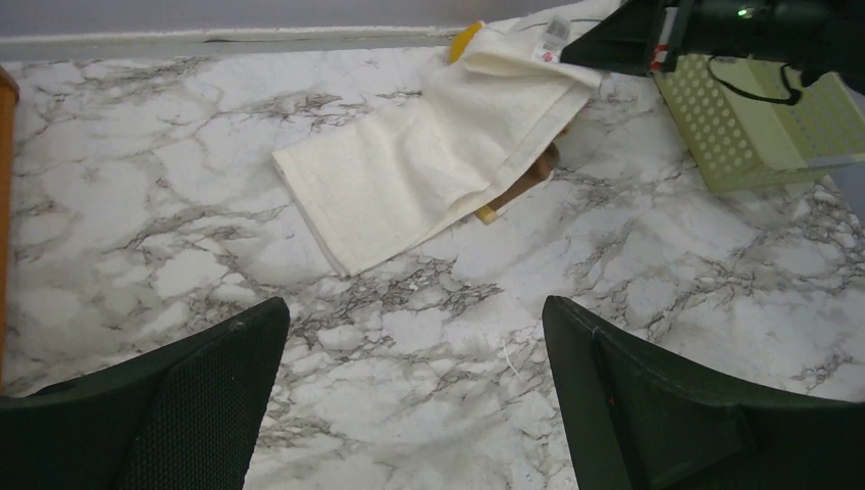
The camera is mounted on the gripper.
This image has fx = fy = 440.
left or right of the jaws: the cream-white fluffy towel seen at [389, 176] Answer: Left.
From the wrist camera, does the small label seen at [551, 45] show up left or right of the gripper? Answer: Right.
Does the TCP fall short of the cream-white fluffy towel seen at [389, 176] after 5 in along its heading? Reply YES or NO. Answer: YES.
